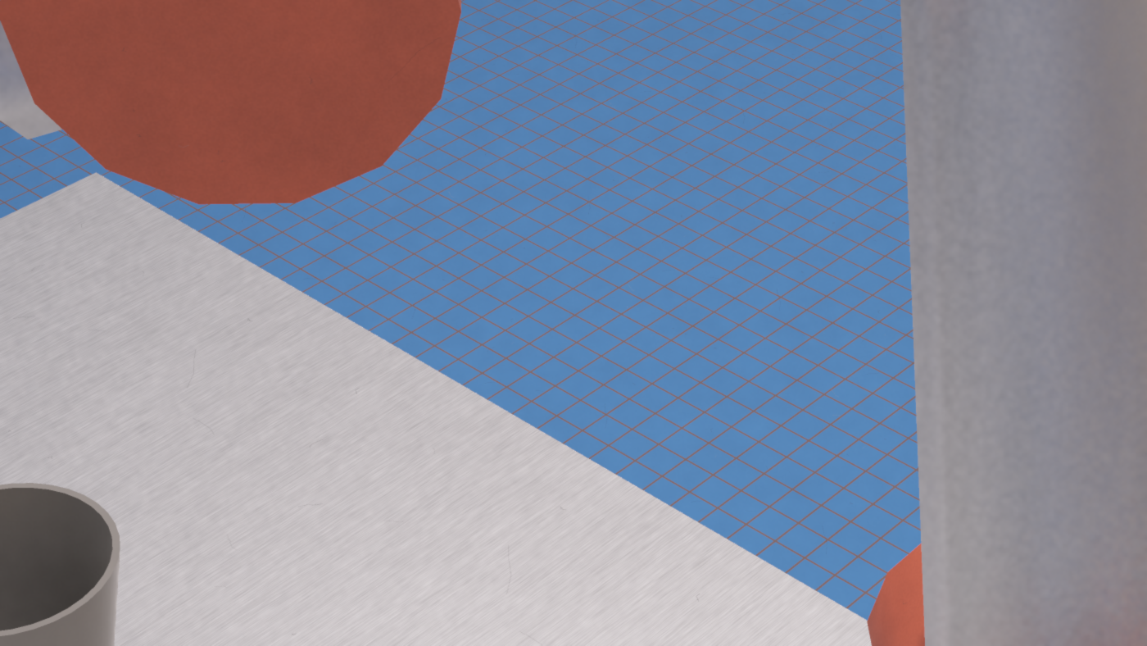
Q1. Give me the range from the camera to the spot at (10, 591).
A1. 38 inches

Q2. Depth to the spot at (611, 116), please.
A2. 124 inches

Q3. Is the spot at (464, 295) or the spot at (8, 645) the nearer one?
A3. The spot at (8, 645)

